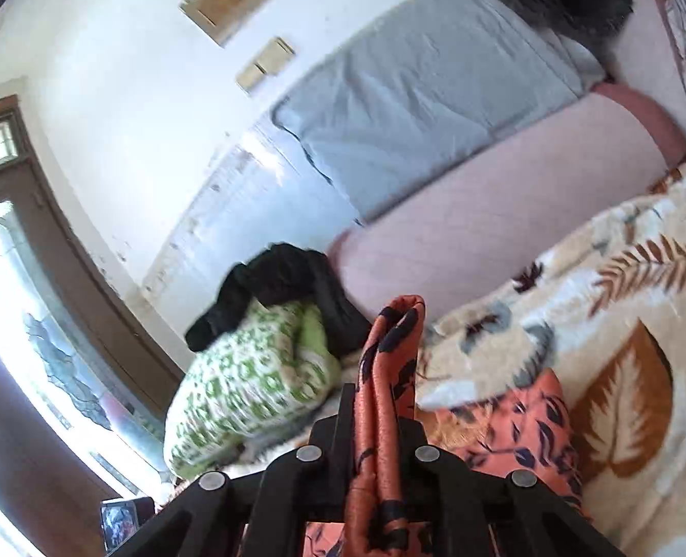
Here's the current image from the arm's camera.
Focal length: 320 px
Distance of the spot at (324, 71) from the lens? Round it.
about 0.58 m
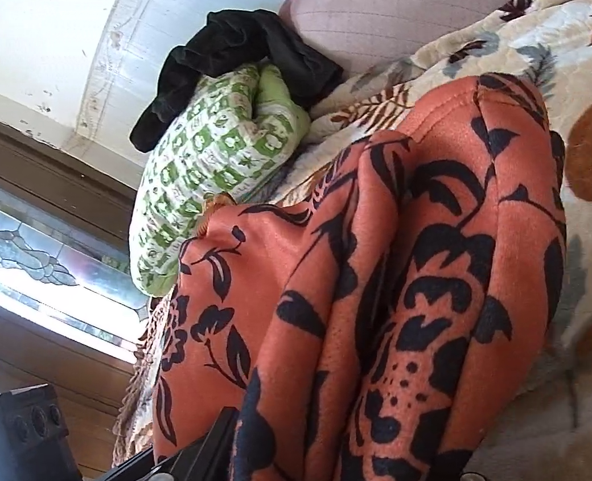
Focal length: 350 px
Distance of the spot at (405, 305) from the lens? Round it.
about 0.08 m
